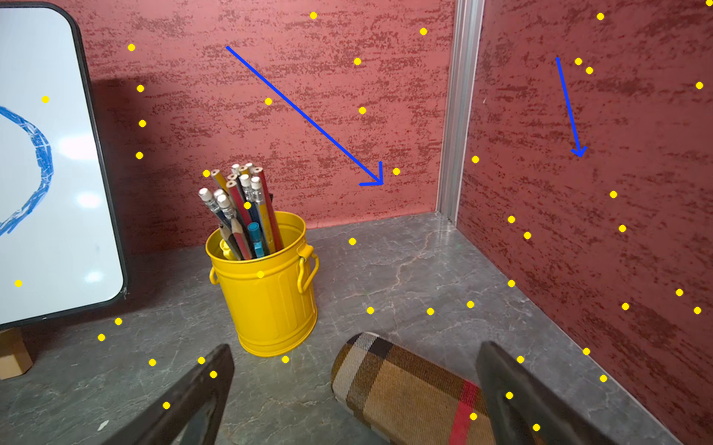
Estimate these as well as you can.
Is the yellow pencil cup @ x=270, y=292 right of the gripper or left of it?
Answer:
Hmm, left.
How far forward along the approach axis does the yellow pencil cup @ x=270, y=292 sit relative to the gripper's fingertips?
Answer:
I'd say 11.3 cm.
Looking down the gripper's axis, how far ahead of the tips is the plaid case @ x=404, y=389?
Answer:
Close to 5.4 cm.
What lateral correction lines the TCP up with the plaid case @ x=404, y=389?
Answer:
Approximately 4.0 cm right.
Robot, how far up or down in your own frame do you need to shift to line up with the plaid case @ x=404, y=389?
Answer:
Roughly 10.6 cm down.
